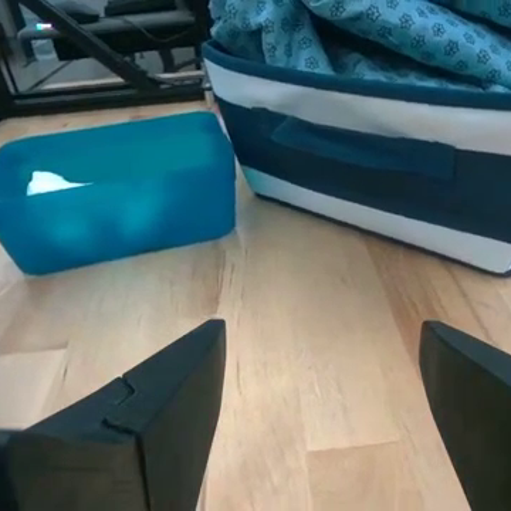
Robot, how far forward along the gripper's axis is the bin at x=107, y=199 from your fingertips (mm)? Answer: 219mm
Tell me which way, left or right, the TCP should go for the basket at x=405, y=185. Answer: Right
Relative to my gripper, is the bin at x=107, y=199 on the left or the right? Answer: Left
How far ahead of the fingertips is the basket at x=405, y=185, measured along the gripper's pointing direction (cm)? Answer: 20.0cm
